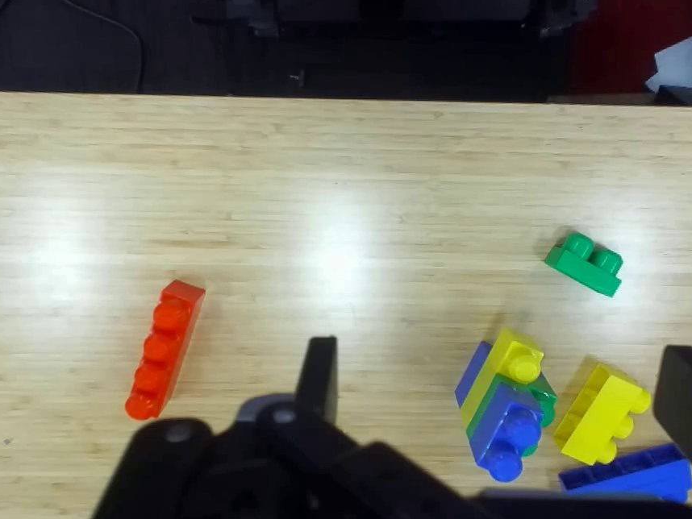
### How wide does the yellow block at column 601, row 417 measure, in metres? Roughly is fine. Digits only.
0.06

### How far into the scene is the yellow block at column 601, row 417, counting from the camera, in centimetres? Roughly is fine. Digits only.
58

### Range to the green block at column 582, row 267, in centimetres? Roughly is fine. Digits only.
53

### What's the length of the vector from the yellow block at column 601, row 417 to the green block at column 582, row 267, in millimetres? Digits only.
157

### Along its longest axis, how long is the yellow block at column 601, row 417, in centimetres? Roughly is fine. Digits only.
10

